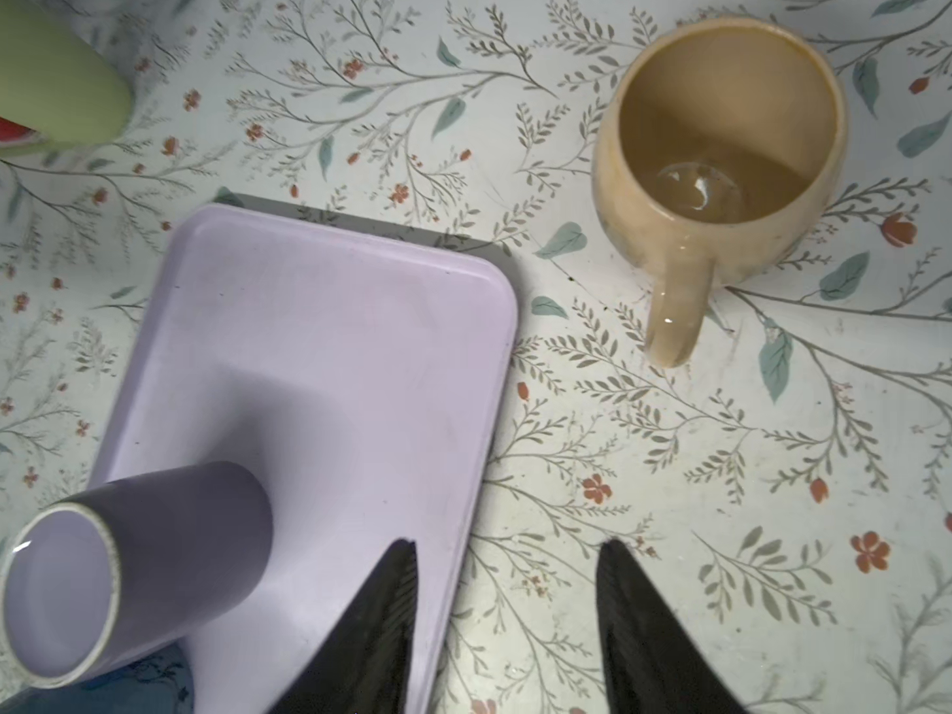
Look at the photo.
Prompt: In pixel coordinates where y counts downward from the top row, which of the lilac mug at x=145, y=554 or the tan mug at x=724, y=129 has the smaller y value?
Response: the tan mug

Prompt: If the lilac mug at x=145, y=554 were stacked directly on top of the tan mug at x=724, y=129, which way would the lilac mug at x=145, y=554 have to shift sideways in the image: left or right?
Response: right

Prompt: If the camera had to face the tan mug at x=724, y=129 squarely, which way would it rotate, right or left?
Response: right

